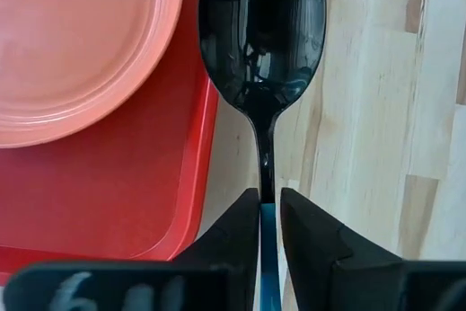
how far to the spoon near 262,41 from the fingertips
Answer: I'd put it at 5.7 cm.
